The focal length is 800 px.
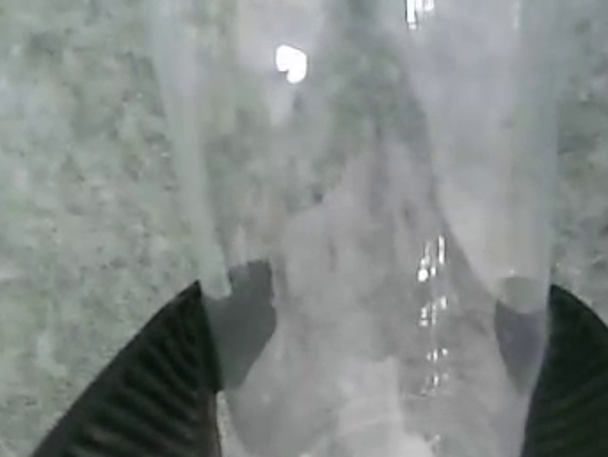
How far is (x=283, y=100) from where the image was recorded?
11.3 cm

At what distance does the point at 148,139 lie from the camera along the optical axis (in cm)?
13.0

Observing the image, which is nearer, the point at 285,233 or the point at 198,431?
the point at 198,431

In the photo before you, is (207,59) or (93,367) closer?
(207,59)

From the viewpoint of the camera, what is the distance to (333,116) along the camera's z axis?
112 mm

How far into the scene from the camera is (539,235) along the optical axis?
12.1 centimetres

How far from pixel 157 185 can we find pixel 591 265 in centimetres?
7.2

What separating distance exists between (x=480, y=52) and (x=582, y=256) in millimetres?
41

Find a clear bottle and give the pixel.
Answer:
(367,57)

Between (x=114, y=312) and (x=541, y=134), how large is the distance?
8.1 cm

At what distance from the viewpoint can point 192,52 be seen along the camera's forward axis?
4.52 inches

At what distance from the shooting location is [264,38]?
0.109 metres

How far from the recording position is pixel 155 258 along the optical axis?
14.1 cm

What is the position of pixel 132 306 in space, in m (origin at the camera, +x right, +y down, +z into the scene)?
(-0.029, 0.013, 0.147)

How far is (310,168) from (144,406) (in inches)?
1.54

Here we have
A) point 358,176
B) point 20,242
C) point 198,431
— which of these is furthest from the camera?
point 20,242

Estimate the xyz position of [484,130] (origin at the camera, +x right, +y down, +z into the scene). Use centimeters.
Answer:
(2.6, -1.4, 11.1)

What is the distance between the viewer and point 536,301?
4.91 inches
